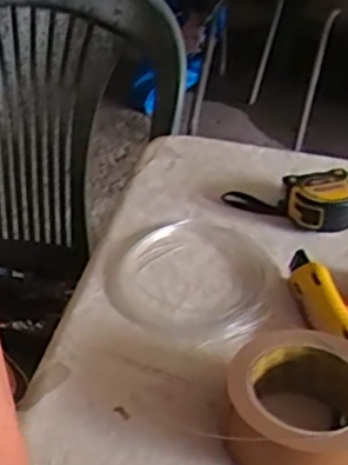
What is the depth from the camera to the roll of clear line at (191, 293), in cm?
63.4
